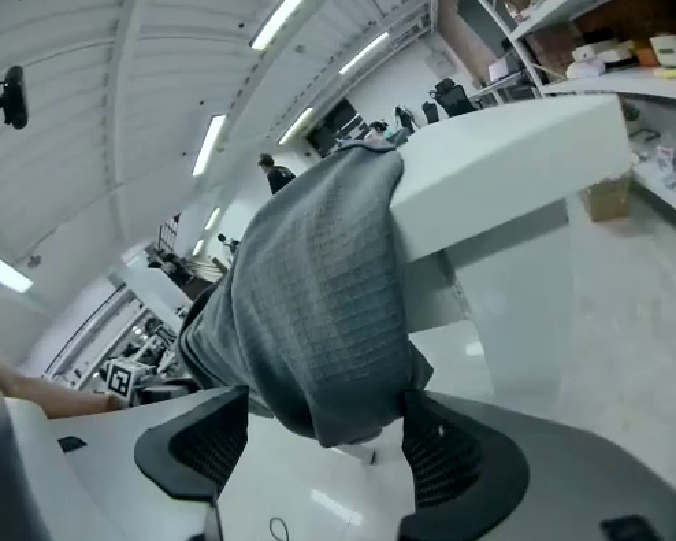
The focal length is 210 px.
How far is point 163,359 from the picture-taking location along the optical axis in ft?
8.27

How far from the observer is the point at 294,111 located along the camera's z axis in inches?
170.61

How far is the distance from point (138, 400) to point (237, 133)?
15.855 feet

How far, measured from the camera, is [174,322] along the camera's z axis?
2.97 metres

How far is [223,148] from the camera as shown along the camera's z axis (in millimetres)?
3212

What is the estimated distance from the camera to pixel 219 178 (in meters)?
4.67

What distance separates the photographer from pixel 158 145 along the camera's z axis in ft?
6.82

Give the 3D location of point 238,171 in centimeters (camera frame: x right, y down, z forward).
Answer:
(-251.3, -261.3, 481.7)

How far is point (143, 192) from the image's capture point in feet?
8.32

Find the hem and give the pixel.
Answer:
(334,428)

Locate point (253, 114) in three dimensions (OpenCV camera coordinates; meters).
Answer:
(-1.579, -3.126, 3.427)

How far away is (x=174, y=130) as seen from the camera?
2130 mm
